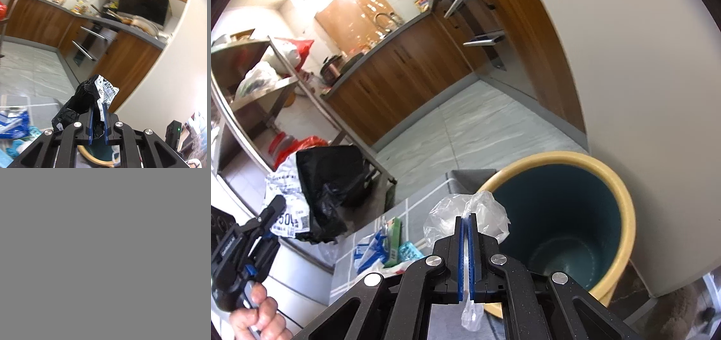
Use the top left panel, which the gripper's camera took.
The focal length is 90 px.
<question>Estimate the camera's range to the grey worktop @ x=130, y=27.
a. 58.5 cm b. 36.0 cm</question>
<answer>a. 58.5 cm</answer>
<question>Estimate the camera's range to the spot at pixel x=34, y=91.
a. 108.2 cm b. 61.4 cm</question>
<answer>b. 61.4 cm</answer>
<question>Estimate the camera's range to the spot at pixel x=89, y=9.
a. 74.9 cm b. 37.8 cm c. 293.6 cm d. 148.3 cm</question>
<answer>d. 148.3 cm</answer>
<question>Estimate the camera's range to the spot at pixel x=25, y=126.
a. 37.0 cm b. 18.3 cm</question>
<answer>b. 18.3 cm</answer>
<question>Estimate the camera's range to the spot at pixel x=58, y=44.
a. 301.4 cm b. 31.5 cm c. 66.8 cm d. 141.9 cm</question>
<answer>d. 141.9 cm</answer>
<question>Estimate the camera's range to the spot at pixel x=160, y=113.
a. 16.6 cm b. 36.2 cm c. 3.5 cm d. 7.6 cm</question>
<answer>b. 36.2 cm</answer>
